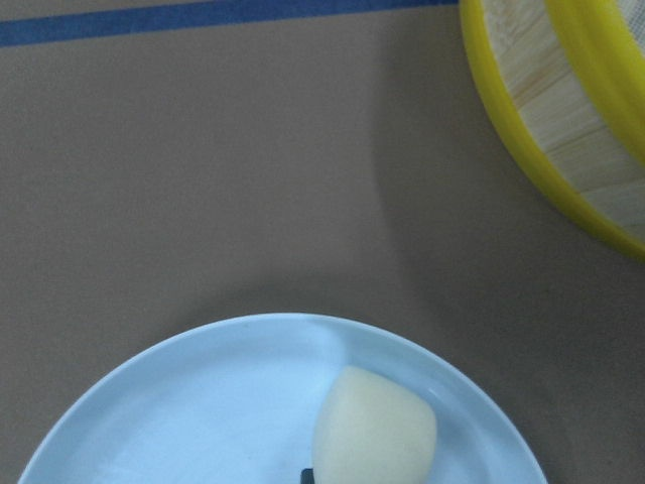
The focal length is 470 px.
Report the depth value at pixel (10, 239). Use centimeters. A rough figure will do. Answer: ~17cm
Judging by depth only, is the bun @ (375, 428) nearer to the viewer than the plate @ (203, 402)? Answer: yes
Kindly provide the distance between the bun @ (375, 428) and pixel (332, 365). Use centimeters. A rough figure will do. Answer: ~3cm
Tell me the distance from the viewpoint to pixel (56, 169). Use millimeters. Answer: ~171mm
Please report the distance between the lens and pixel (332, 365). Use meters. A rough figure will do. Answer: ~0.16m
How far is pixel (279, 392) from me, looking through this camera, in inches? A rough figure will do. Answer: ~6in
